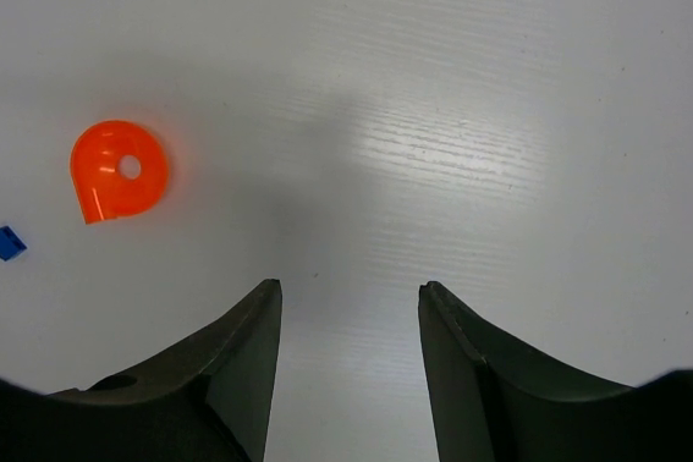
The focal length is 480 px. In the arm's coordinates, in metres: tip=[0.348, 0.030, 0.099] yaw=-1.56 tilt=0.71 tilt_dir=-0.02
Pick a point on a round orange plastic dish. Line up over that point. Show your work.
Round orange plastic dish: pixel (109, 194)
Going straight down, the gripper lands at: (346, 227)
Gap right in the image ~ -0.119 m
Gap up in the image ~ 0.020 m
Image right, in the arm's axes = (cos(yaw), sin(yaw)) = (cos(-1.56), sin(-1.56)) = (0.011, -1.000)
Image up, in the arm's axes = (-sin(yaw), cos(yaw)) = (1.000, 0.011)
Move = gap right * image right + gap up * image up = -0.119 * (0.011, -1.000) + 0.020 * (1.000, 0.011) = (0.019, 0.119) m
Target = tip + move = (0.348, 0.030) + (0.019, 0.119) = (0.367, 0.149) m
Distance to move = sqrt(0.019**2 + 0.119**2) = 0.121 m
Lined up before the move (within 0.02 m)? 0.121 >= 0.02, so no
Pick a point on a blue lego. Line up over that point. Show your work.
Blue lego: pixel (3, 238)
Going straight down, the gripper lands at: (346, 227)
Gap right in the image ~ -0.181 m
Gap up in the image ~ -0.003 m
Image right, in the arm's axes = (cos(yaw), sin(yaw)) = (cos(-1.56), sin(-1.56)) = (0.011, -1.000)
Image up, in the arm's axes = (-sin(yaw), cos(yaw)) = (1.000, 0.011)
Move = gap right * image right + gap up * image up = -0.181 * (0.011, -1.000) + (-0.003) * (1.000, 0.011) = (-0.005, 0.181) m
Target = tip + move = (0.348, 0.030) + (-0.005, 0.181) = (0.343, 0.211) m
Distance to move = sqrt((-0.005)**2 + 0.181**2) = 0.181 m
Lined up before the move (within 0.02 m)? 0.181 >= 0.02, so no
